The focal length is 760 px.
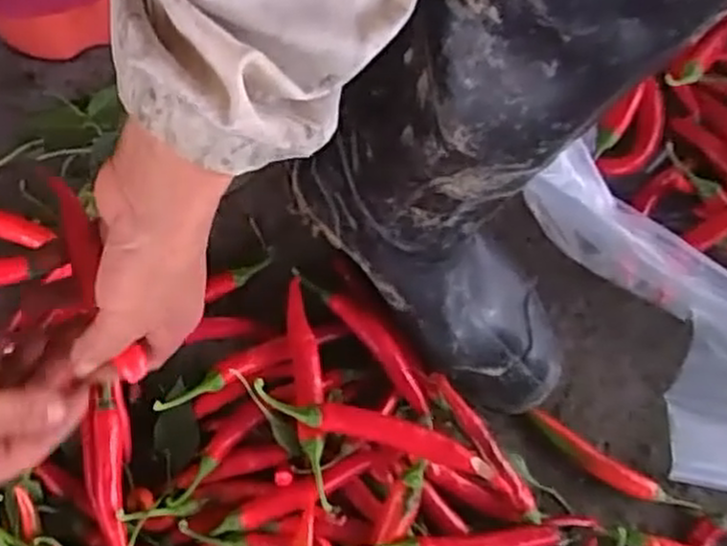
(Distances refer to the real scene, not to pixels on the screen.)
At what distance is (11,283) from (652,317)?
1.636ft

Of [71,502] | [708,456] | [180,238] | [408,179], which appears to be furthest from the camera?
[708,456]

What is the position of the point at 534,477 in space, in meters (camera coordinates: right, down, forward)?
(0.126, 0.155, 0.600)

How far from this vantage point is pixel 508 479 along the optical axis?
1.790 feet

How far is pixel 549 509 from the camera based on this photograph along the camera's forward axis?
1.973 feet

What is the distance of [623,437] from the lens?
2.036ft

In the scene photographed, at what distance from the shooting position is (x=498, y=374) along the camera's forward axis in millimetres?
565

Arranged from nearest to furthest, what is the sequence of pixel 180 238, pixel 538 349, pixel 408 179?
pixel 180 238 < pixel 408 179 < pixel 538 349

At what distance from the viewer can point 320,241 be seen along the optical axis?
586mm

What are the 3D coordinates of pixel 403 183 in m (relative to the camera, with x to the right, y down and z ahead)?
(0.022, -0.053, 0.463)

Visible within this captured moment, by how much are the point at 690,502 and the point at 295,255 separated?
0.354 metres

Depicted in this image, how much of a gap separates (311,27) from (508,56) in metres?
0.121

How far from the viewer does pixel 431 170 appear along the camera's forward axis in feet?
1.437

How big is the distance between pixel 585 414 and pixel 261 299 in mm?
268

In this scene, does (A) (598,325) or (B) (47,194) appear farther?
(A) (598,325)

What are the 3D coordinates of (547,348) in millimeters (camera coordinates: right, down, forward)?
(132, 56, 588)

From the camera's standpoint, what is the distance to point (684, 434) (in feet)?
2.085

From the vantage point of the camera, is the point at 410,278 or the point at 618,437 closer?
the point at 410,278

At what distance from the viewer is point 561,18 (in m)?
0.340

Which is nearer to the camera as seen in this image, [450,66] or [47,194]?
[450,66]

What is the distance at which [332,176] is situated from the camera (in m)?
0.513

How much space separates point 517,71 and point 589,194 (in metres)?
0.210

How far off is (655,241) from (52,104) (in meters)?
0.476
